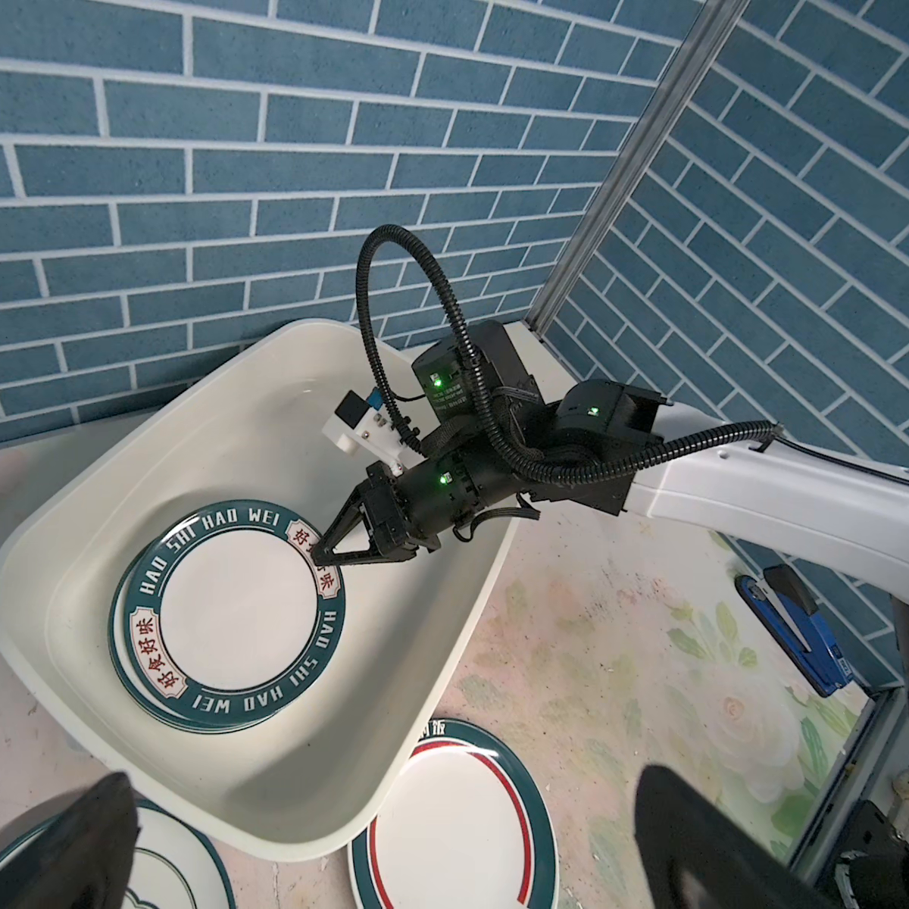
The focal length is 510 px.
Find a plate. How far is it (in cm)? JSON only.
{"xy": [228, 613], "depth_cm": 44.8}
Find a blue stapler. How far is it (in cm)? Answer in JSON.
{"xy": [783, 604], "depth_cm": 65.3}
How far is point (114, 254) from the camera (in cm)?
44.4
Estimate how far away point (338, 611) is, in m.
0.465
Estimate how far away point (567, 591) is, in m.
0.605
